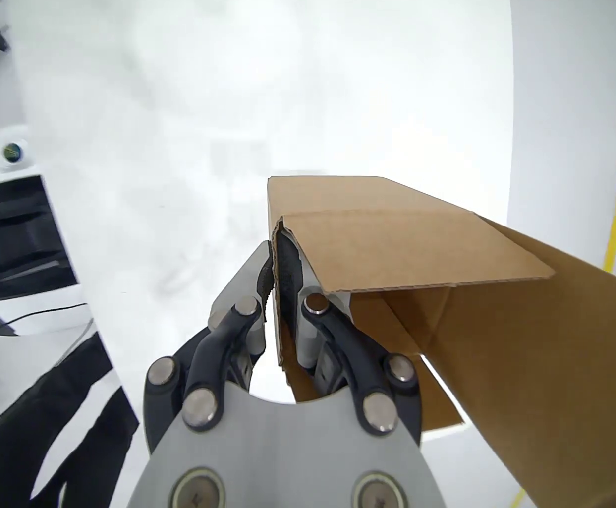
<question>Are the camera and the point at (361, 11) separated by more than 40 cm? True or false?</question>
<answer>False</answer>
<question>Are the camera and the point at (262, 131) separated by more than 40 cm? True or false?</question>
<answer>False</answer>
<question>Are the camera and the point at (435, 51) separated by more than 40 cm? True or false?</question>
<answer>False</answer>
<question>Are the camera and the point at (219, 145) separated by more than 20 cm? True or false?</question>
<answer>True</answer>
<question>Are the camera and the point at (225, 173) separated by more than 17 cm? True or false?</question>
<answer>True</answer>
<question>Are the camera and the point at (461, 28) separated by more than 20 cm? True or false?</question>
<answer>True</answer>
